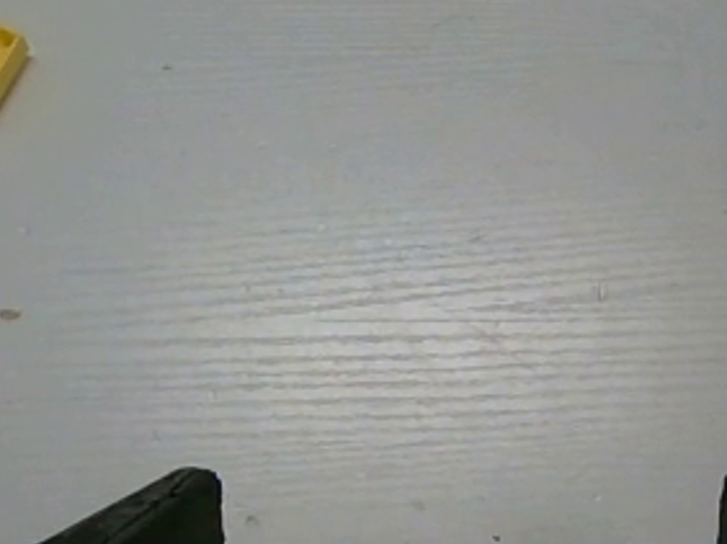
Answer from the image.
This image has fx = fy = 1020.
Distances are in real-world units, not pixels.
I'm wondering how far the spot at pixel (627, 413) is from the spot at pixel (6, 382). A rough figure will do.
roughly 207 mm
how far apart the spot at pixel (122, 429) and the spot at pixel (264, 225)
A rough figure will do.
roughly 83 mm
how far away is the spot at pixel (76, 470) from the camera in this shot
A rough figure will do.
roughly 335 mm
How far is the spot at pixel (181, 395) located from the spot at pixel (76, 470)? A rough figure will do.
roughly 41 mm
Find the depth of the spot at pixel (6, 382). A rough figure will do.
roughly 344 mm
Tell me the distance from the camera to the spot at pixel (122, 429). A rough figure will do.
roughly 339 mm
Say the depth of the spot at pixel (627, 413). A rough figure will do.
roughly 341 mm
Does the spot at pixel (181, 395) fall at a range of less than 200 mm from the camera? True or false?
false
